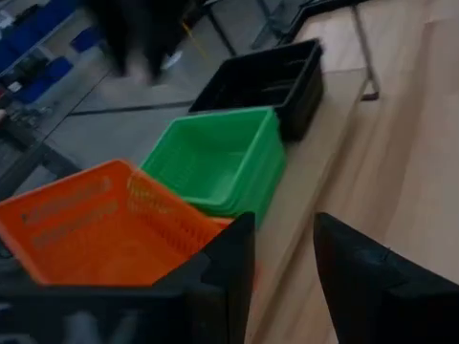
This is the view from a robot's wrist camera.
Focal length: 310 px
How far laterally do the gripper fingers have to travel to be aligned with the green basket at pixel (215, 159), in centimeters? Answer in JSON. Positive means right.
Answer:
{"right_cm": -6.7}
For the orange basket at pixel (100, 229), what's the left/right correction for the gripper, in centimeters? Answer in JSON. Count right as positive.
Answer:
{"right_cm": -16.1}
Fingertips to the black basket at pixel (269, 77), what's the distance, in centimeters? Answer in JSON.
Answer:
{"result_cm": 33.5}
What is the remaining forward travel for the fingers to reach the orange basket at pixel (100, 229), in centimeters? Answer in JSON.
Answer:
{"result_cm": 15.6}
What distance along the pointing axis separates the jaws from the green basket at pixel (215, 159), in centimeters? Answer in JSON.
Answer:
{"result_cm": 26.9}
